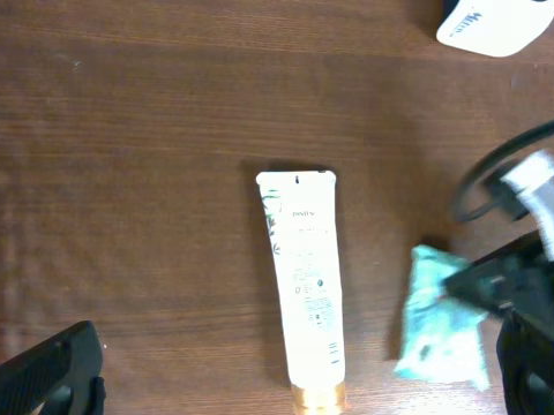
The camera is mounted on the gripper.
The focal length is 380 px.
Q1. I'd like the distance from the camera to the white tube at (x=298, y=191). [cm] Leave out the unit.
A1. 34.1

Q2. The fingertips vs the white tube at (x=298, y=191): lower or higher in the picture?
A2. lower

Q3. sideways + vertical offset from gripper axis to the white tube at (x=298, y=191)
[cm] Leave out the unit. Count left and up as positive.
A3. -0.7, -6.5

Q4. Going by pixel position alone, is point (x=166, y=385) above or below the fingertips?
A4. below

